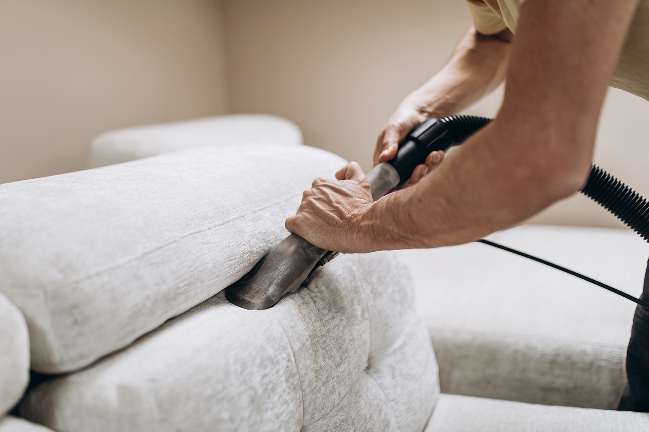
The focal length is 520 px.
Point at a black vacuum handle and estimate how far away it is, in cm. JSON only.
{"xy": [433, 140], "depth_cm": 67.1}
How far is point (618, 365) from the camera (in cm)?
73.4
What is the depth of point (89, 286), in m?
0.409
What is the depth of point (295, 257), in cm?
54.0
